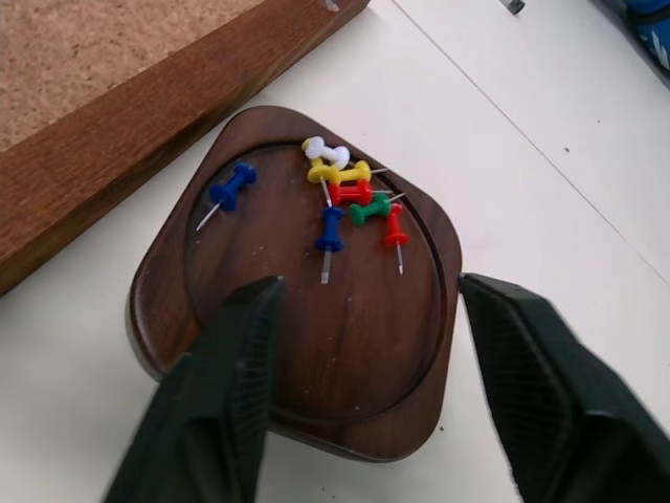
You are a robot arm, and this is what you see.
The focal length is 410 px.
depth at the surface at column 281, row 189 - 5.2 inches
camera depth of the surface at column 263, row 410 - 3.2 inches
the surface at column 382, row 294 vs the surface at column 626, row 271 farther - the surface at column 626, row 271
